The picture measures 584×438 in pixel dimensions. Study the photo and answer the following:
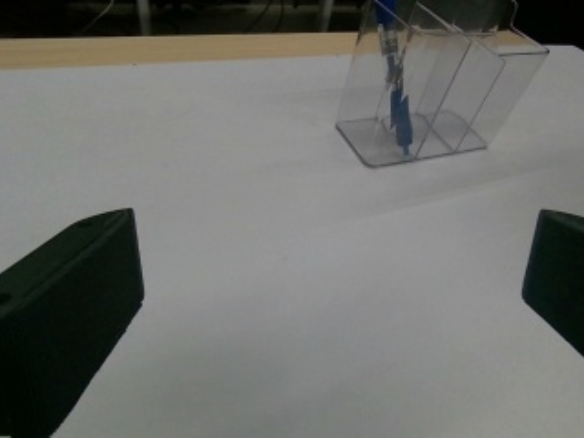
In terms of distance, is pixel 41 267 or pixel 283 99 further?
pixel 283 99

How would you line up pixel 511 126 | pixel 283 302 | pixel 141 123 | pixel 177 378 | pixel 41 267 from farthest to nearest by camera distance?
pixel 511 126 > pixel 141 123 > pixel 283 302 > pixel 177 378 > pixel 41 267

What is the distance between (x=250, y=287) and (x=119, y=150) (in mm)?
137

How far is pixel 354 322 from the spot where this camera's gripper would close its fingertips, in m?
0.110

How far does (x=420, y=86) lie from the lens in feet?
0.830

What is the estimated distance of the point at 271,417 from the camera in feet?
0.556

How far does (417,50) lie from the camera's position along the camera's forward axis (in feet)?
0.761

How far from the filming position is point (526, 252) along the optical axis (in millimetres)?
257

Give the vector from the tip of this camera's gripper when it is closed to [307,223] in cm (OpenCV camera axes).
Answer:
(-0.4, 0.1, 13.7)

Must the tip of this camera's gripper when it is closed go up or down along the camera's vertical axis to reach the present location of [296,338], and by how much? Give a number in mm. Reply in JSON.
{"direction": "down", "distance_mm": 57}

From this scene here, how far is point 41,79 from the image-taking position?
1.016ft

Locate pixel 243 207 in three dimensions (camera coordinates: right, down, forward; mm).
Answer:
(-30, -7, 249)

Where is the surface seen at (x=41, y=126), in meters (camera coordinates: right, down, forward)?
(-0.170, -0.063, 0.273)

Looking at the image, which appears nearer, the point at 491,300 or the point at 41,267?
the point at 41,267

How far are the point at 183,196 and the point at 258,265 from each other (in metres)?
0.069

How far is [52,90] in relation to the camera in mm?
302

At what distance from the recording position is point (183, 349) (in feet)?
0.605

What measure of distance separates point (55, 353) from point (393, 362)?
6.46 inches

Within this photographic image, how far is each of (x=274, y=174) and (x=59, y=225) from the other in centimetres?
13.2

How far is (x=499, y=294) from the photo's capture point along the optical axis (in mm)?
231

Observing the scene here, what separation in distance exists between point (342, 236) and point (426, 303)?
0.206 ft

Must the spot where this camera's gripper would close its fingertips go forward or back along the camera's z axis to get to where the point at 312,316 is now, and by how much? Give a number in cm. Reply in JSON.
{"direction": "forward", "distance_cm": 9.4}

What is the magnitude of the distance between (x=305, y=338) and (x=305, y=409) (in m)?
0.034

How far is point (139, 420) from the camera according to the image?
0.162 metres

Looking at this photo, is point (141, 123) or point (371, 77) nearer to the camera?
point (371, 77)

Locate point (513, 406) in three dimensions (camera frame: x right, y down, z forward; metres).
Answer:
(0.107, 0.091, 0.186)

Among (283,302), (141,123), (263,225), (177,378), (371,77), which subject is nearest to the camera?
(177,378)
